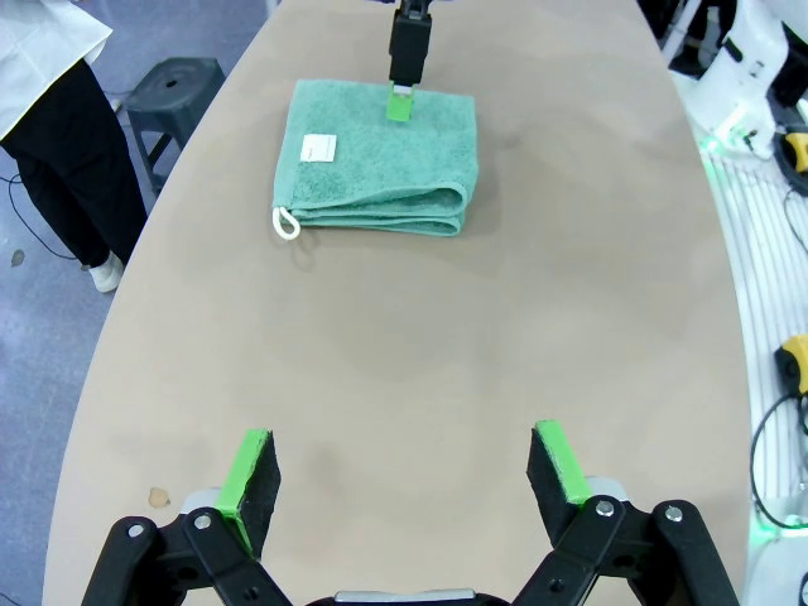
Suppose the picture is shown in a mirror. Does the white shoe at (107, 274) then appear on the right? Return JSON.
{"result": "yes"}

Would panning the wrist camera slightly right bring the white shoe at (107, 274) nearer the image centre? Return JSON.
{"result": "no"}

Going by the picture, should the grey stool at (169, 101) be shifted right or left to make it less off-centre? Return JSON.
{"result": "right"}

